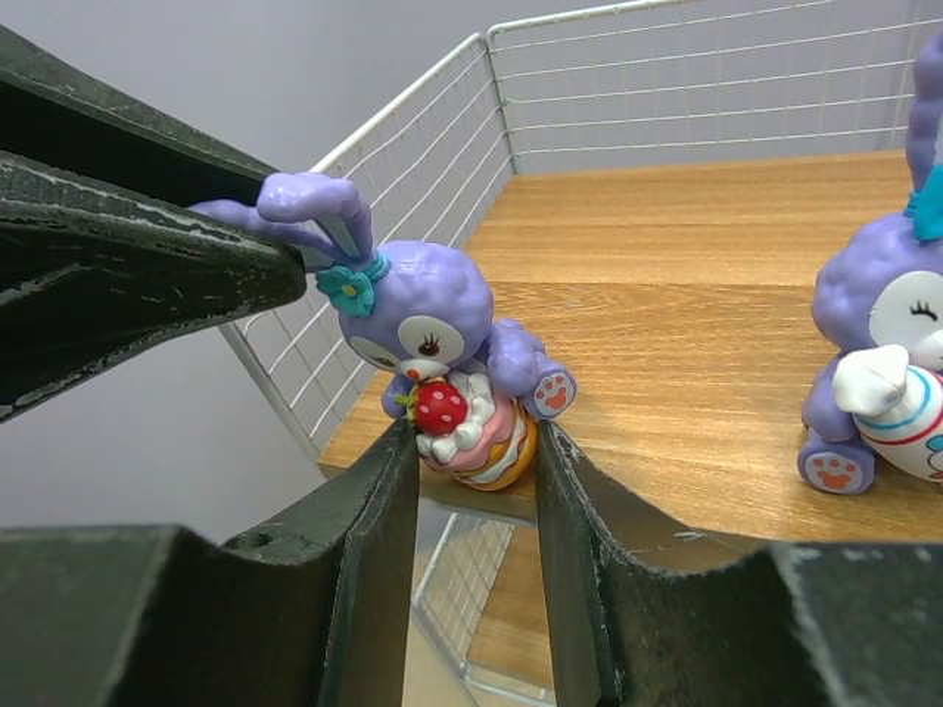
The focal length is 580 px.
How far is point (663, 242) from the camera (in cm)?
21.9
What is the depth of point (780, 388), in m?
0.154
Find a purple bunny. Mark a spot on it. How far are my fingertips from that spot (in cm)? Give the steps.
Where the fingertips would meet: at (477, 432), depth ~ 14.9 cm
Purple bunny: at (414, 301), depth ~ 12.0 cm
Ahead = object depth - fingertip depth = 12.0 - 14.9 = -2.9 cm
Right of the fingertips ~ -1.3 cm
Down from the fingertips ~ -3.0 cm
Total distance = sqrt(ahead**2 + right**2 + down**2) = sqrt((-2.9)**2 + (-1.3)**2 + (-3.0)**2) = 4.4 cm
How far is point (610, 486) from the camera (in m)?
0.099
